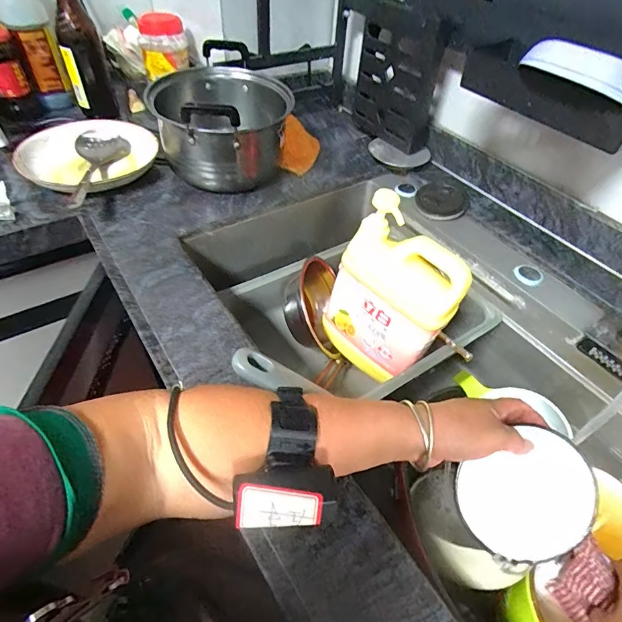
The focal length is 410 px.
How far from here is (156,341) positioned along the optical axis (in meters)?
0.437

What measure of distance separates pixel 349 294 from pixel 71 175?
20.30 inches

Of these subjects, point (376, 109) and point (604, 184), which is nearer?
point (604, 184)

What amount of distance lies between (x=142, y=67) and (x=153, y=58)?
5.17 inches

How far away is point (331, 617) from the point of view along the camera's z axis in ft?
0.942

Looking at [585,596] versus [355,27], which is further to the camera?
[355,27]

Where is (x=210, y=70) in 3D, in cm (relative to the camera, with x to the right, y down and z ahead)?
(-16.5, -39.5, 66.6)

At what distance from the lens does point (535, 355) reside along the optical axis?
23.16 inches

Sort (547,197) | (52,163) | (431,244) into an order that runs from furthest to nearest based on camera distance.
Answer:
(52,163) → (547,197) → (431,244)

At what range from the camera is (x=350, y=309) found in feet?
1.773

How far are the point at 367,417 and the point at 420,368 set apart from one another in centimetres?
21.3

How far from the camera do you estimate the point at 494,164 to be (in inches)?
25.75

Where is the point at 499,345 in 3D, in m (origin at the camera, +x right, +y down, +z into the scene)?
(0.285, 0.053, 0.611)

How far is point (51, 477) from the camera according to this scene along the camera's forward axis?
0.759 feet

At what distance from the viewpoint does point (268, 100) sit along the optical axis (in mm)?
688

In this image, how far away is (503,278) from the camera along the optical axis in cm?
57.9

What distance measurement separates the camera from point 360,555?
1.029ft

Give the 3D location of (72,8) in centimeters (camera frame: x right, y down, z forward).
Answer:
(-44.0, -55.9, 75.1)

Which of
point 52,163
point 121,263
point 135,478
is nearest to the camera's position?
point 135,478

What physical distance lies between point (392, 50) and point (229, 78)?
26.8 cm

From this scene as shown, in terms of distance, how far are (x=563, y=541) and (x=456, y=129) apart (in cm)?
62.0

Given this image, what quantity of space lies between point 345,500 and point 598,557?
26.0 cm

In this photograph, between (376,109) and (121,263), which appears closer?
(121,263)
